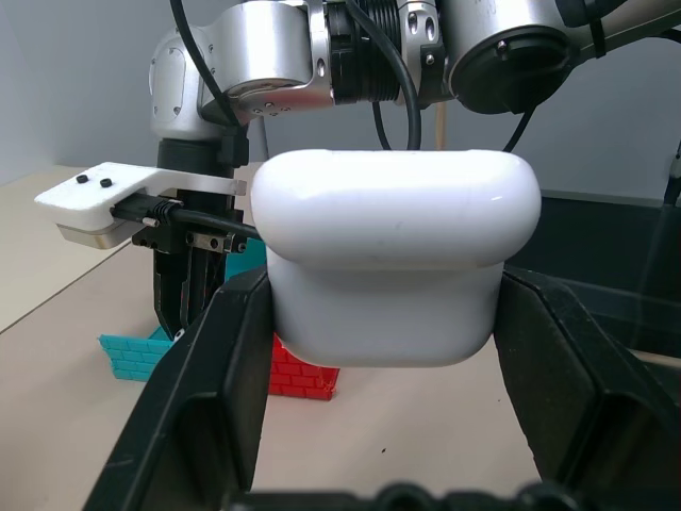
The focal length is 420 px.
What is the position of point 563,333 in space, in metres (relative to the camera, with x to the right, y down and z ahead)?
(0.036, 0.012, 0.067)

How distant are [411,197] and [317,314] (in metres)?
0.033

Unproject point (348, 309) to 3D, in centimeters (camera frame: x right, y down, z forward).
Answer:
(0.2, 1.1, 8.6)

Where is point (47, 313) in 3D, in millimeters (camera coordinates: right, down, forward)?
(-282, 54, 397)

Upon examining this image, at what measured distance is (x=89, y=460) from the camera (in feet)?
0.775

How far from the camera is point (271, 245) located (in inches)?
2.91

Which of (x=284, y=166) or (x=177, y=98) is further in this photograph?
(x=177, y=98)

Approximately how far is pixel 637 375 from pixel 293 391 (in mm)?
222

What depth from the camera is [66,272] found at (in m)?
0.473

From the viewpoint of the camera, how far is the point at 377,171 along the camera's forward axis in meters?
0.070

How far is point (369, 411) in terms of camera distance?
0.244m

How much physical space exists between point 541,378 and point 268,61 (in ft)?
0.698

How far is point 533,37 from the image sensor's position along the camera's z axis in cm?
21.5

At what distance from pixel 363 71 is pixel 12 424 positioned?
315 millimetres

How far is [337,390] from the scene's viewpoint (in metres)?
0.262

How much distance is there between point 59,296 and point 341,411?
1.129 feet

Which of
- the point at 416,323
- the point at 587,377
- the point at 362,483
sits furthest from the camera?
the point at 362,483

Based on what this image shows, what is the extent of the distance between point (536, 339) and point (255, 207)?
54 millimetres

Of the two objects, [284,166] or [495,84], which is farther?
[495,84]

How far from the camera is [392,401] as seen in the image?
249 mm

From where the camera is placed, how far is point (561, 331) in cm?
6.7

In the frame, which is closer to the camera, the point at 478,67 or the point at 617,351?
the point at 617,351

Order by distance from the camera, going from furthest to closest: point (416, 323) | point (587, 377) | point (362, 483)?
point (362, 483)
point (416, 323)
point (587, 377)
